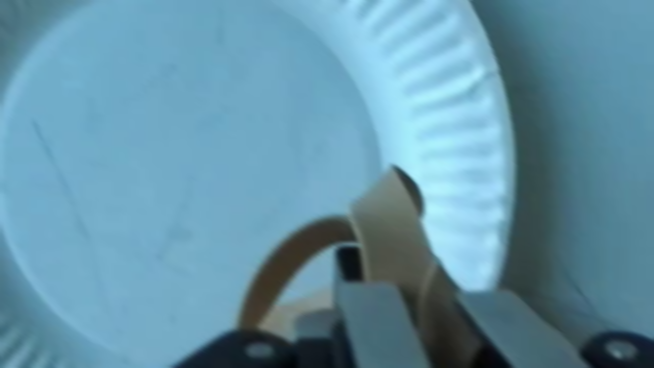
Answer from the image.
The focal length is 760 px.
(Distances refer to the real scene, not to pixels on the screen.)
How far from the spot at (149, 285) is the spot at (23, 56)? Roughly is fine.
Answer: Around 4 in, point to point.
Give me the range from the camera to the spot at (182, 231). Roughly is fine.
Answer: Looks like 11 in.
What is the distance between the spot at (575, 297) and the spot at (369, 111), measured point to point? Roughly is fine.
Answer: They're about 4 in apart.
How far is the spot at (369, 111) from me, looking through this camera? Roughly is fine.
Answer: Approximately 10 in.
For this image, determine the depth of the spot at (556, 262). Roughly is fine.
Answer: Depth: 11 in.
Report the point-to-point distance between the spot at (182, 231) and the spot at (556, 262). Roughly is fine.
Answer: roughly 5 in
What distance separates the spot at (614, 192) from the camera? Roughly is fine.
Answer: I'd say 11 in.
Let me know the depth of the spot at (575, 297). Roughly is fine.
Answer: The camera is 11 in from the spot at (575, 297).
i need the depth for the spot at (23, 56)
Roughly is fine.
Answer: Approximately 10 in.
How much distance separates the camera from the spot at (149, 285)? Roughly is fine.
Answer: Its depth is about 11 in.
